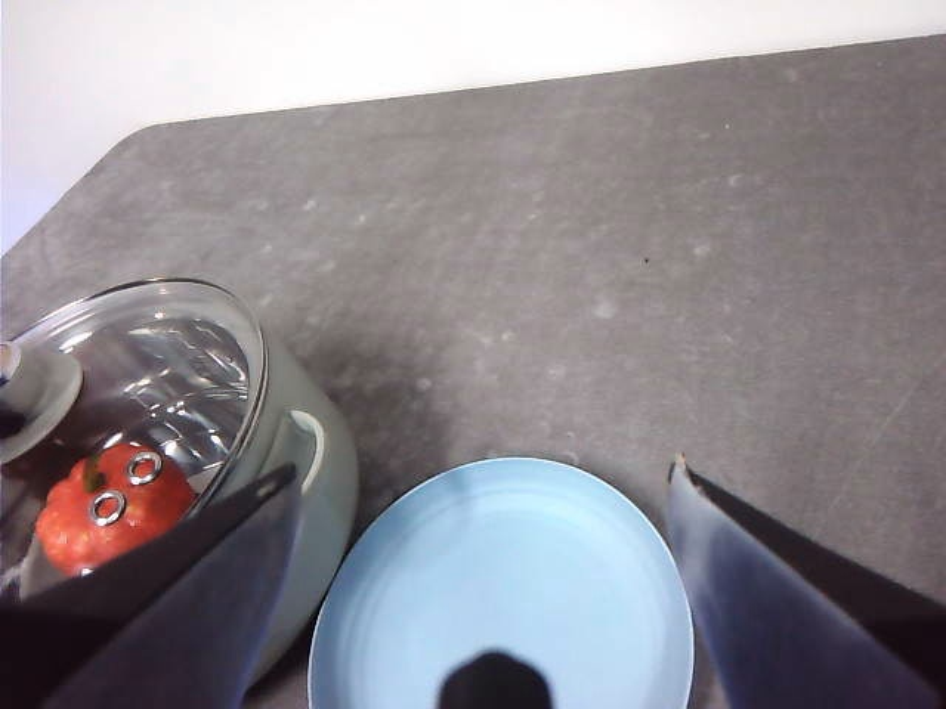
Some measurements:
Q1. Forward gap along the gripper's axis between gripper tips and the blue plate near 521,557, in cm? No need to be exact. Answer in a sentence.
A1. In the gripper's forward direction, the gap from the tips to the blue plate near 521,557 measures 20 cm.

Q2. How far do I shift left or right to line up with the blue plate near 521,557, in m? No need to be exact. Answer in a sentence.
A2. The lateral move that lines the hand up with the blue plate near 521,557 is 0.02 m right.

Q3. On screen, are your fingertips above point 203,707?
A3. Yes.

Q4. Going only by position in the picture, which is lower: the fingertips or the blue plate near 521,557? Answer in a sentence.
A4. The blue plate near 521,557 is lower in the picture.

